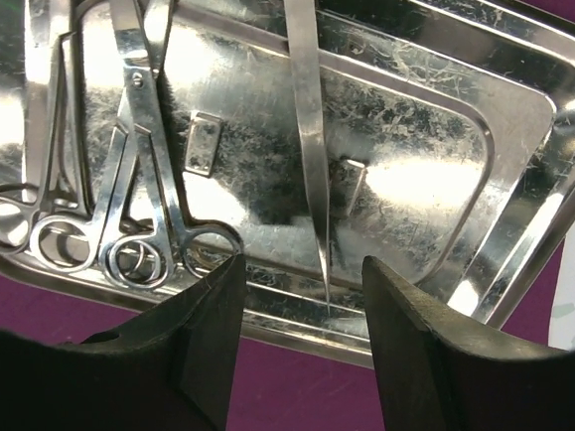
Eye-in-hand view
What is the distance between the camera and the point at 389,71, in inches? approx. 5.7in
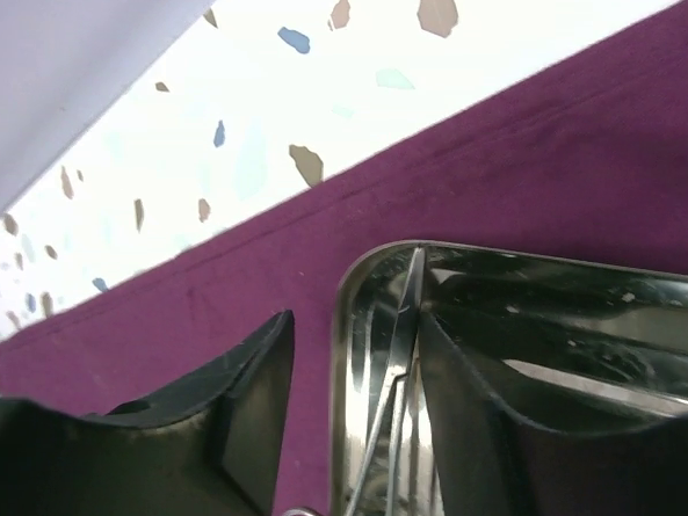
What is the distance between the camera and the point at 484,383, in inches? approx. 3.4in
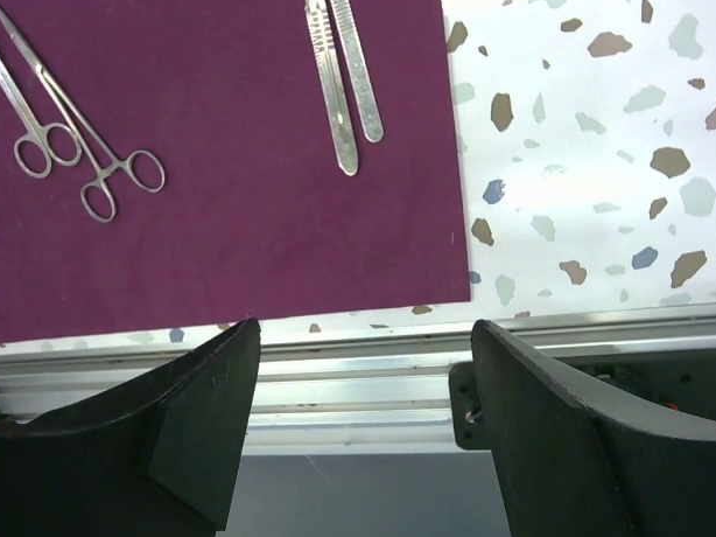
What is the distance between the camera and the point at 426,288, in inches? approx. 11.9in
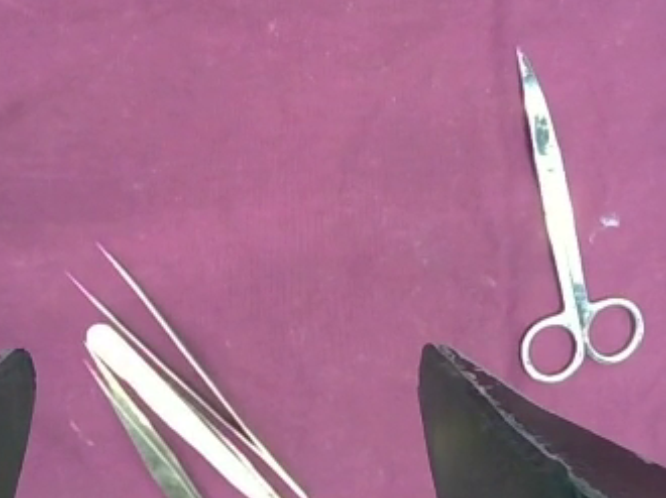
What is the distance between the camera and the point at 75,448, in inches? approx. 11.6in
